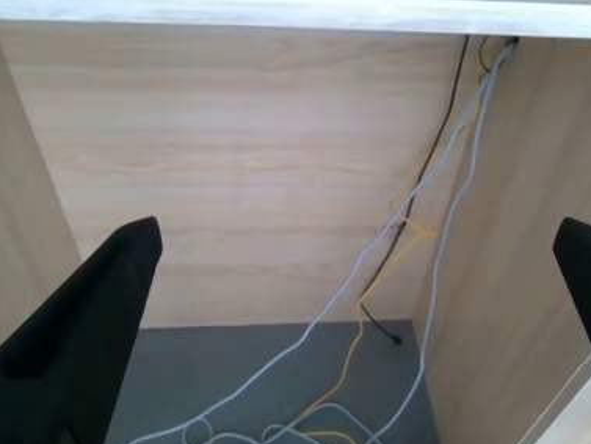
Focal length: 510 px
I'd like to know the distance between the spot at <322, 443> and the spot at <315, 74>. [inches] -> 29.2 inches.
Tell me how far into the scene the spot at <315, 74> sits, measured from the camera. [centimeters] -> 86.6 centimeters.
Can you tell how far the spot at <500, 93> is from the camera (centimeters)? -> 82.2 centimeters.
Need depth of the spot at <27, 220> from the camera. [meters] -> 0.876 meters.
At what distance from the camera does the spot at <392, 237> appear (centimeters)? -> 109.9 centimeters.
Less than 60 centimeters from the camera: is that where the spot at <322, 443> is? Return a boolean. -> False
